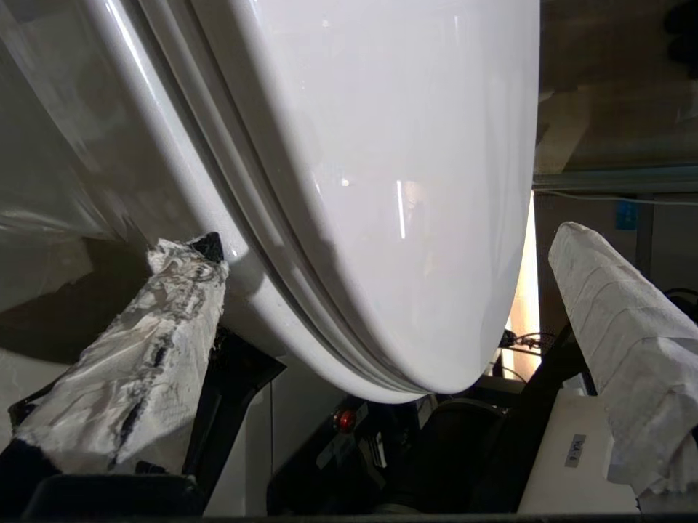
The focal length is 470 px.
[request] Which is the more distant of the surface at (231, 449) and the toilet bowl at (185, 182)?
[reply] the surface at (231, 449)
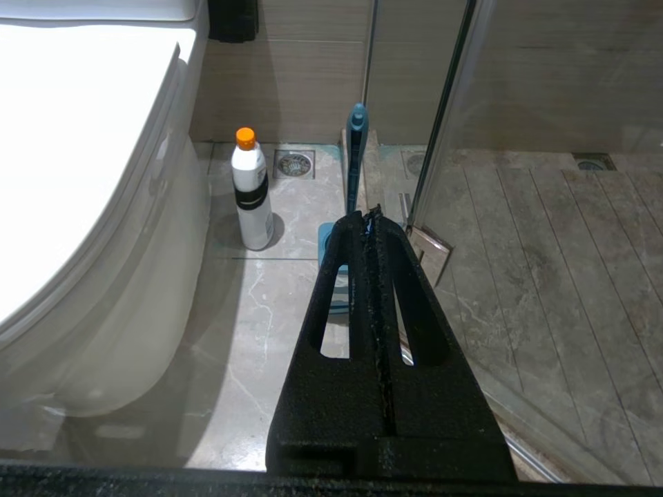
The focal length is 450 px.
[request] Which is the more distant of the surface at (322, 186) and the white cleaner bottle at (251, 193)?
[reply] the surface at (322, 186)
